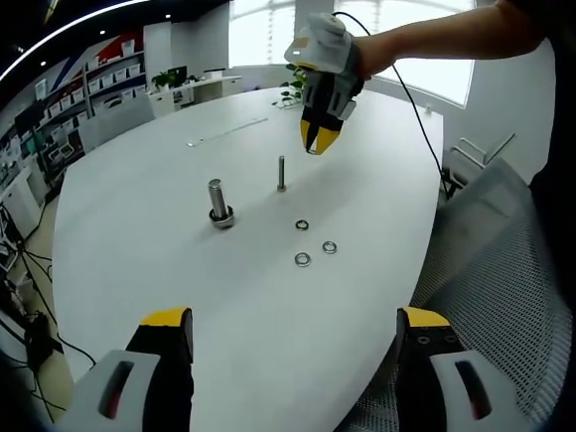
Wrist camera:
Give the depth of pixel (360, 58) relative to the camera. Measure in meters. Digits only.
0.206

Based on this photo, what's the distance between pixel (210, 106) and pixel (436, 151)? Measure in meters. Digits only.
1.011

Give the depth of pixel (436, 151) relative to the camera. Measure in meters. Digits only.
0.587

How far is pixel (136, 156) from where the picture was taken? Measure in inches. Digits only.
19.2

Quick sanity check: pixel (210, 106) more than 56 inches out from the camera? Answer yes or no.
No

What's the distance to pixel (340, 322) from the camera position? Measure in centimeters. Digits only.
18.8

